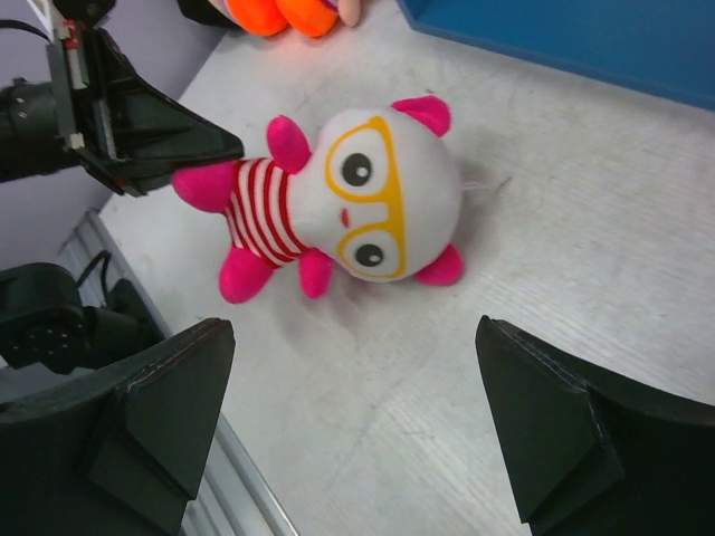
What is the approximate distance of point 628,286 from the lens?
26.2 centimetres

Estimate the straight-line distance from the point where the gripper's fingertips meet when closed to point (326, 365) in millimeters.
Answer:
214

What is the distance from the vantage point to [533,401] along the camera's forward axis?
0.101m

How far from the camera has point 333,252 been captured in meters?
0.298

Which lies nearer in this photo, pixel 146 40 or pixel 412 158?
pixel 412 158

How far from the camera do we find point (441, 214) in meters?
0.278

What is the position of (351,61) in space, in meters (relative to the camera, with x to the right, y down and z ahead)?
(-0.004, -0.217, 0.464)

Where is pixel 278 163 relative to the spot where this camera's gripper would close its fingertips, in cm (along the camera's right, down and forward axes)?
(-4.8, -8.7, 14.4)

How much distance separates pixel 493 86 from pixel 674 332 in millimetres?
229

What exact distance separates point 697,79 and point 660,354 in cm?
17.3

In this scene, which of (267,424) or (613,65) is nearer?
(613,65)

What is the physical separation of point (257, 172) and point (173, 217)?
0.941 ft

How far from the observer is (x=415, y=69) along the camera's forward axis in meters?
0.413

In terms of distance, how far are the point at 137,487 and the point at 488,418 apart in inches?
9.32

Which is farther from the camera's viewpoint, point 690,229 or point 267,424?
point 267,424

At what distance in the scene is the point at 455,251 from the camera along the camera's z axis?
31.3 cm

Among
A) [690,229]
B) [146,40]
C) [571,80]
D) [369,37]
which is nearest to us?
[690,229]

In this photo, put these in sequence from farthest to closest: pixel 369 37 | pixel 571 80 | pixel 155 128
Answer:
pixel 369 37
pixel 571 80
pixel 155 128

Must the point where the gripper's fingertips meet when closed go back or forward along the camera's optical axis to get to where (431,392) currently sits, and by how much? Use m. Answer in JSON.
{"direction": "forward", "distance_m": 0.153}

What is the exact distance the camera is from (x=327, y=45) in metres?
0.496

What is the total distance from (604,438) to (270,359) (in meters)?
0.338

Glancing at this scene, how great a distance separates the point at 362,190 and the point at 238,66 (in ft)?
1.353

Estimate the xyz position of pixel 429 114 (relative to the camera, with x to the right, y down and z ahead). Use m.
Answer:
(0.050, -0.102, 0.295)

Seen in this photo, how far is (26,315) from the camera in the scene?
1.190 feet

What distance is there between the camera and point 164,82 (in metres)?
0.633

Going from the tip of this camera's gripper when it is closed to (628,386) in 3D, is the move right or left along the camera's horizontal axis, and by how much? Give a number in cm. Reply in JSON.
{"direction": "right", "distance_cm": 5.6}

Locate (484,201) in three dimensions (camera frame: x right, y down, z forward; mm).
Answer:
(97, -49, 330)
